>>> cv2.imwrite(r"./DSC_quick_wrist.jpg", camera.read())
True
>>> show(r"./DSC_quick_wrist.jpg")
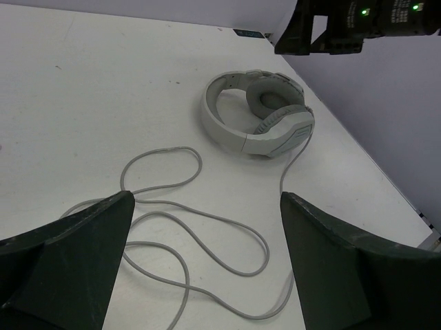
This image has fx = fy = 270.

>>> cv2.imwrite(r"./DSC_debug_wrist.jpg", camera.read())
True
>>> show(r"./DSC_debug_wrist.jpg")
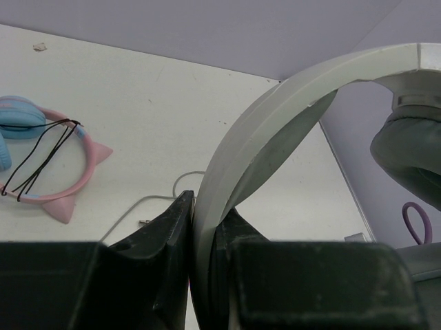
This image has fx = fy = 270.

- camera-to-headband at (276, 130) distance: 0.091m
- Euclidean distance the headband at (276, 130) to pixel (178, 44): 0.744m
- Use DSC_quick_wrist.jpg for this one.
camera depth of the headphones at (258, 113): 0.557m
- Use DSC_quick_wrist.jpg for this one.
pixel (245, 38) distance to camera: 0.766m
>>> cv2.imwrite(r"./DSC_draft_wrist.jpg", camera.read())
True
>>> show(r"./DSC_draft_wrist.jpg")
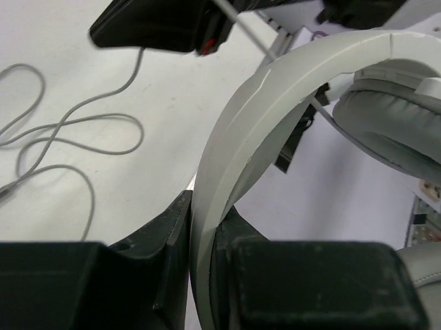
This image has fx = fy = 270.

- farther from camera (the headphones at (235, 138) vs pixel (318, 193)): Pixel (318, 193)
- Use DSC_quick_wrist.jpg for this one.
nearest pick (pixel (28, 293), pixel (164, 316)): Pixel (28, 293)
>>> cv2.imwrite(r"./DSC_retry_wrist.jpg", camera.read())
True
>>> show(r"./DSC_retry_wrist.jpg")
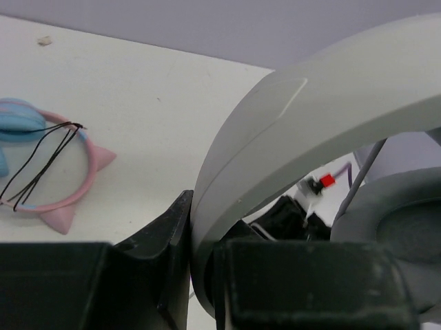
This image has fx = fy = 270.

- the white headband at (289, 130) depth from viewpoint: 0.071m
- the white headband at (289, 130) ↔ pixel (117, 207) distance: 0.479m
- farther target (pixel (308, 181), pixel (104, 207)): Pixel (104, 207)
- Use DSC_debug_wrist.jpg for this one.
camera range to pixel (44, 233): 0.445m
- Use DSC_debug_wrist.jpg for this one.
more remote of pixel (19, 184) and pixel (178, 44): Pixel (178, 44)
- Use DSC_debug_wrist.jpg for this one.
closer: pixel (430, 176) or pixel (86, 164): Pixel (430, 176)
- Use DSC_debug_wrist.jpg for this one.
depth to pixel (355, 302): 0.029m
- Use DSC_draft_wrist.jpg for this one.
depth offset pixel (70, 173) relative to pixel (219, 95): -0.144m
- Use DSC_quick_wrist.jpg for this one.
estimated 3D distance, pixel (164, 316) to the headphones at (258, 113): 0.407m
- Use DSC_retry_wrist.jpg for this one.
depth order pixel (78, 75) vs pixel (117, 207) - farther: Pixel (78, 75)
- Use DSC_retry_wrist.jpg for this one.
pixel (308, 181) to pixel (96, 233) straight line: 0.366m
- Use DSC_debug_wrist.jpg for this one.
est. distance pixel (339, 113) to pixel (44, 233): 0.932m
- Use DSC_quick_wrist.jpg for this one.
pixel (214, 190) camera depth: 0.419m
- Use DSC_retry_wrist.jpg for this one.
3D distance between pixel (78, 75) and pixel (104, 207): 0.298m
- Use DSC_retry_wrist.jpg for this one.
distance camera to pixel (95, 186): 0.498m
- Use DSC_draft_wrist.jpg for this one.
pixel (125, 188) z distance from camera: 0.431m
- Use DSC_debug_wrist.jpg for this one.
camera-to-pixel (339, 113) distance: 0.947m
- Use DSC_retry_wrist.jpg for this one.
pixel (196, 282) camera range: 0.097m
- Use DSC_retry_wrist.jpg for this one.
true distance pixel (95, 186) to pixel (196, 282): 0.455m
